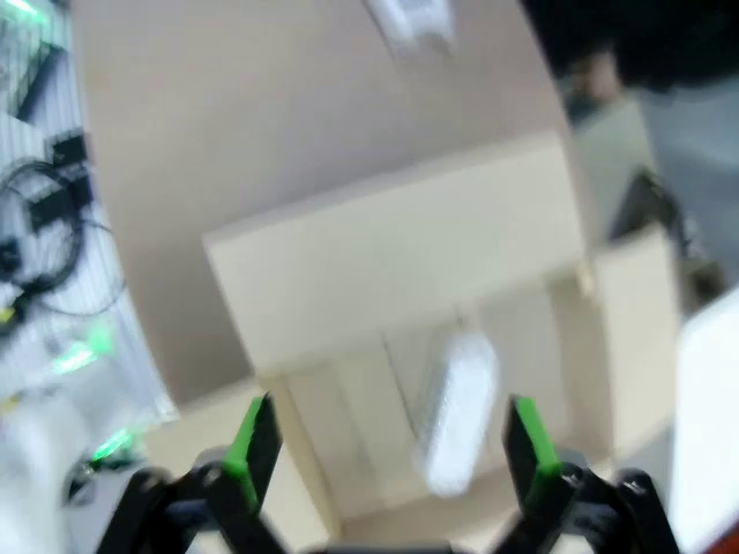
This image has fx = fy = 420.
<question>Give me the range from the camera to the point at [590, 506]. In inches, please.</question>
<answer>3.4 in</answer>
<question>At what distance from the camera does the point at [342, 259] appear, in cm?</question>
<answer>35.0 cm</answer>
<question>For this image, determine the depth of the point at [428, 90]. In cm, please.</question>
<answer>45.8 cm</answer>
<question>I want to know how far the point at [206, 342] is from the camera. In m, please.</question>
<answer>0.462 m</answer>
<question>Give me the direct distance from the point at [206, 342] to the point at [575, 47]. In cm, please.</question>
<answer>70.5 cm</answer>
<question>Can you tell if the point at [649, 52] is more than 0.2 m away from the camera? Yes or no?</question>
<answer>Yes</answer>
